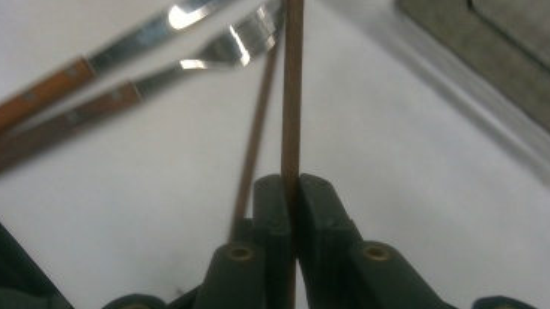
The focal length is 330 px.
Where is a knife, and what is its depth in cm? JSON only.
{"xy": [94, 66], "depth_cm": 18.6}
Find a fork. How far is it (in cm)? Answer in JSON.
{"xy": [248, 38], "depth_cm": 19.0}
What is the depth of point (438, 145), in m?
0.176
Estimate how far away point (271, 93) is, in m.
0.185
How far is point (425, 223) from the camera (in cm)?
17.0
